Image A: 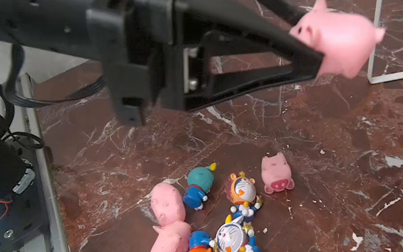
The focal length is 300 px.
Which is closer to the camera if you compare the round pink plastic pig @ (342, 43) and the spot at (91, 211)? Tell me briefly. Closer: the round pink plastic pig @ (342, 43)
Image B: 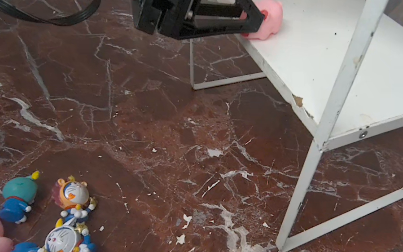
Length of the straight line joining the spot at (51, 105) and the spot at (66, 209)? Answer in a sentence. I get 18.9 centimeters.
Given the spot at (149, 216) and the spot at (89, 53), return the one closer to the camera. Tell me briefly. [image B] the spot at (149, 216)
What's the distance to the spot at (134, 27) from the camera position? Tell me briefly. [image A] Depth: 13.3 centimeters.
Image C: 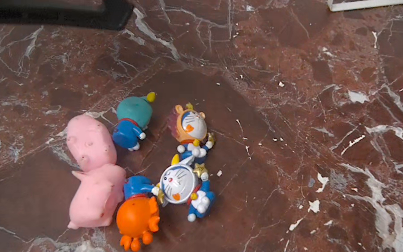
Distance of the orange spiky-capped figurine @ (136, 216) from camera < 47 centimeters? Yes.
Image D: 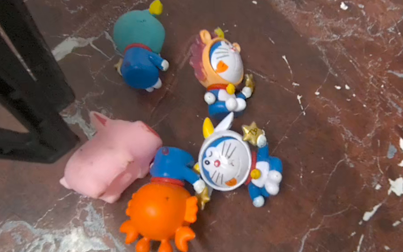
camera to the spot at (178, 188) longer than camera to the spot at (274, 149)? No.
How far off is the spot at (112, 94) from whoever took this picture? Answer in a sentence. Its depth is about 20.3 centimeters.
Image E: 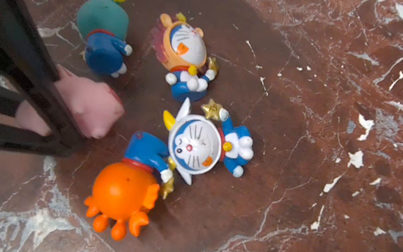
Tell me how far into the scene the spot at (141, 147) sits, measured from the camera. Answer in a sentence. The depth is 16.1 centimeters.
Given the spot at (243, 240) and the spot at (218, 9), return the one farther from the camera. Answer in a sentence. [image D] My answer is the spot at (218, 9).
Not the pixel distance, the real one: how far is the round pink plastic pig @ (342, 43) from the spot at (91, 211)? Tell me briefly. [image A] Around 33.5 centimeters, point to point.
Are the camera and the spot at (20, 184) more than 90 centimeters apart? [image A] No.
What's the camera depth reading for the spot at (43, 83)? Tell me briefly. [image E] About 13.9 centimeters.
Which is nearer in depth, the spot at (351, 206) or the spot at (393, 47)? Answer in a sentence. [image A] The spot at (351, 206) is in front.
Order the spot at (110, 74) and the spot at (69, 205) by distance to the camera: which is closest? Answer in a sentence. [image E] That would be the spot at (69, 205).
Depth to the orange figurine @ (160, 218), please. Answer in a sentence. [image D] It's about 14.2 centimeters away.
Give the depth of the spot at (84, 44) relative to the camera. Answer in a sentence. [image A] It's 16.6 centimeters away.
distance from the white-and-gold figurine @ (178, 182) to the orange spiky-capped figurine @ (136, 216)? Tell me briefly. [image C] About 3.5 centimeters apart.
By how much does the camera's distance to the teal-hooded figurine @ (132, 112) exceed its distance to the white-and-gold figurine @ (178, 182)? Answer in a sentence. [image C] That's about 4.9 centimeters.
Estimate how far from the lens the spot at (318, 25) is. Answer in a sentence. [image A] I'd say 15.5 centimeters.
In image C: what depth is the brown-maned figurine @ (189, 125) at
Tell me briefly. Around 25.8 centimeters.
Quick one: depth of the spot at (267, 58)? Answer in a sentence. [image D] I'd estimate 20.3 centimeters.
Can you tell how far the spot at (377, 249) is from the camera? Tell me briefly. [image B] 30.8 centimeters or so.
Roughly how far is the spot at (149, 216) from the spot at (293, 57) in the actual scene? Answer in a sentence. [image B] It's about 22.0 centimeters.
